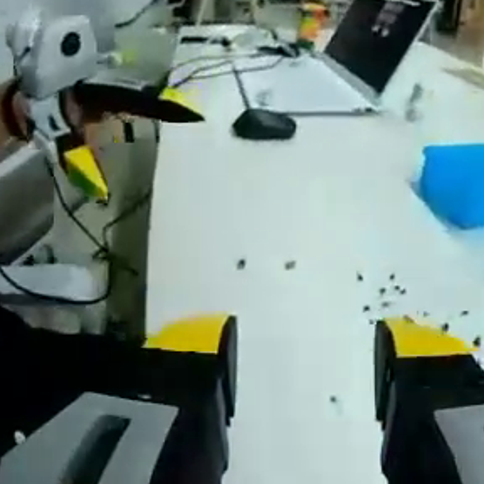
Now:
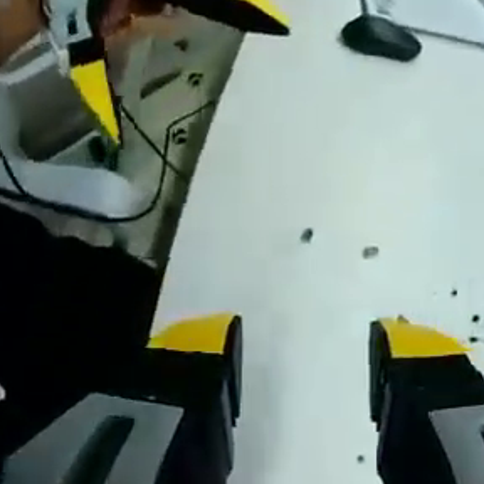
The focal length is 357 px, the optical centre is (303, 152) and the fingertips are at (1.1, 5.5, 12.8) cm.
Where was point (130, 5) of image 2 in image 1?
[81, 115]
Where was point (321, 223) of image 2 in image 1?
[251, 251]
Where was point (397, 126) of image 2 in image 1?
[290, 184]
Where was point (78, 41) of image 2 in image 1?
[61, 135]
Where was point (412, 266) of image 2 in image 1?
[327, 267]
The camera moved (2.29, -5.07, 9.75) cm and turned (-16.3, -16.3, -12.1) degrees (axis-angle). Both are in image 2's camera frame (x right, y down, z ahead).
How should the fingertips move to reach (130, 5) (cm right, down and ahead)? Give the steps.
Same point in image 1: (81, 115)
Lens distortion: too large to triangulate
Depth by eye ≈ 23.8 cm
Right of the camera ≈ -13.6 cm
Down from the camera ≈ -11.5 cm
From the fingertips = (right, down, depth) - fingertips = (-13.6, -11.5, 23.8) - (1.1, 5.5, 12.8) = (-14.7, -17.0, 11.0) cm
Is that point where the fingertips would close? no
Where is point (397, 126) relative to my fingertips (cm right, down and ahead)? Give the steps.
Same point in image 1: (290, 184)
Lens distortion: small
Without the rotation = (290, 184) rotated by (16.3, 16.3, 12.1) degrees = (398, 89)
Shift in y = 89 - 126 = -37 px
Pixels from centre = 89 - 152 = -63 px
Depth = (focal length * move down - pixels from centre * move ahead) / shift = (357 * (-5.07) - (-63) * 9.75) / (-37) = (-1809.99 - (-614.25)) / (-37) = -1195.74 / (-37) = 32.3 cm
Right of the camera ≈ 8.7 cm
Down from the camera ≈ -2.4 cm
From the fingertips = (right, down, depth) - fingertips = (8.7, -2.4, 32.3) - (1.1, 5.5, 12.8) = (7.6, -7.9, 19.5) cm
Is that point where the fingertips would close? no
